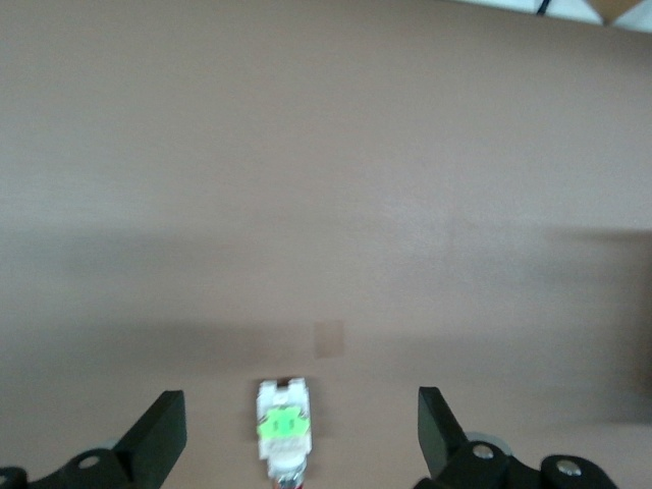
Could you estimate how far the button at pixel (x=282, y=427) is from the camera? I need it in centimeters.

It's about 28.6 cm away.

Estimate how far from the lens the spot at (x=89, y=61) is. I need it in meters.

I'd say 0.284 m.

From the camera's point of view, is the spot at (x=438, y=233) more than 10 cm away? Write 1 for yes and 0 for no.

1

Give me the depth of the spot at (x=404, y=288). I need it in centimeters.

I'd estimate 31.9 cm.

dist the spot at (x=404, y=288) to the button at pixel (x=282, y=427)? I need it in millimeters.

140 mm or so.

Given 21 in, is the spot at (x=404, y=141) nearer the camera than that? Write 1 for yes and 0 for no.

1

